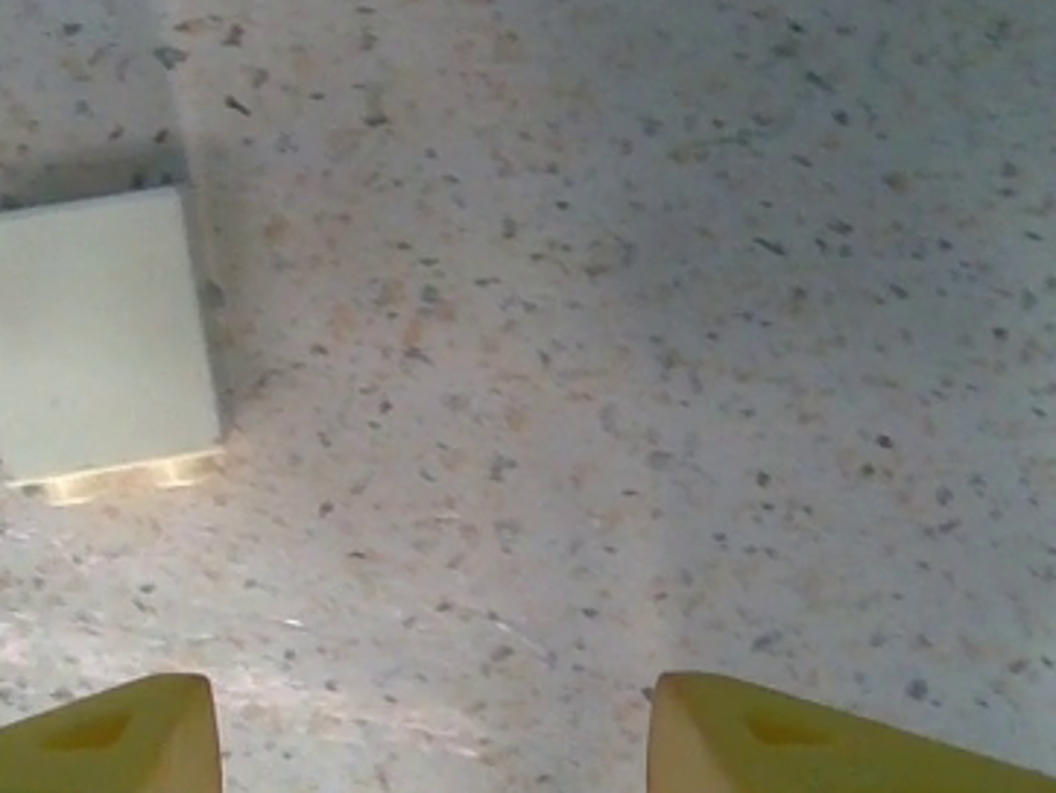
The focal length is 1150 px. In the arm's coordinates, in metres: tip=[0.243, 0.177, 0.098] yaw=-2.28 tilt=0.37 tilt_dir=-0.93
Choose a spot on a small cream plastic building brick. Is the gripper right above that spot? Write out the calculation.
Small cream plastic building brick: at (95, 340)
Where the gripper would land: (382, 474)
Gap right in the image ~ -0.040 m
Gap up in the image ~ 0.024 m
Image right, in the arm's axes = (cos(yaw), sin(yaw)) = (cos(-2.28), sin(-2.28)) = (-0.651, -0.759)
Image up, in the arm's axes = (-sin(yaw), cos(yaw)) = (0.759, -0.651)
Move = gap right * image right + gap up * image up = -0.040 * (-0.651, -0.759) + 0.024 * (0.759, -0.651) = (0.044, 0.015) m
New position = tip + move = (0.243, 0.177) + (0.044, 0.015) = (0.287, 0.192) m
Distance to move = sqrt(0.044**2 + 0.015**2) = 0.046 m
Lined up (within 0.02 m)? 0.046 >= 0.02, so no
